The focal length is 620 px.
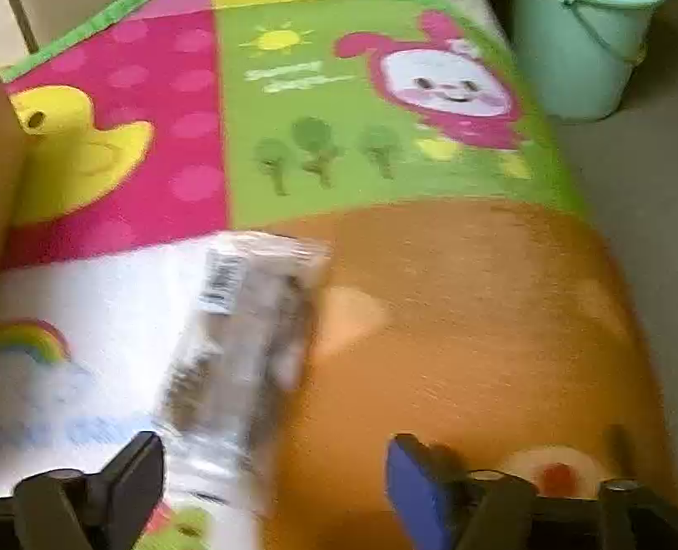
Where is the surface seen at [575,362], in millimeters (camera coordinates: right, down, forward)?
(89, 32, 220)

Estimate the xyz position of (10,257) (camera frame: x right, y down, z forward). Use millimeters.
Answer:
(-148, -9, 254)

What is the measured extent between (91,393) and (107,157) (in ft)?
0.44

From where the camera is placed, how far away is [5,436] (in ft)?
0.65

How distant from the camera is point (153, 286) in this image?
0.790 feet

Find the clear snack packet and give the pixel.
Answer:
(244, 341)

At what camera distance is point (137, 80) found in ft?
1.11

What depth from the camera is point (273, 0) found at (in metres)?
0.37

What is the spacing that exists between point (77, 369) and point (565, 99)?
3.755 ft

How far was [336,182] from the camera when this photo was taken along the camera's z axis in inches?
10.66

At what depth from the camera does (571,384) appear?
0.694ft

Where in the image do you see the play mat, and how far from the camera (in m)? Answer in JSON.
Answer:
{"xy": [431, 279], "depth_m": 0.237}

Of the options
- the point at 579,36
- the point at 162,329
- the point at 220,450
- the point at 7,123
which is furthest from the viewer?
the point at 579,36

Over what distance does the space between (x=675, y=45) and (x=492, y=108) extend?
4.786 feet

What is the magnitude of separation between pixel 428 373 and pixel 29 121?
0.866 ft

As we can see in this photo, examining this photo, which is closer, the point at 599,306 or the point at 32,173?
the point at 599,306

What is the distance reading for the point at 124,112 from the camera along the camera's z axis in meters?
0.32

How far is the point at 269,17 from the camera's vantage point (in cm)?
36.9

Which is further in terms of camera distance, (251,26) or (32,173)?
(251,26)
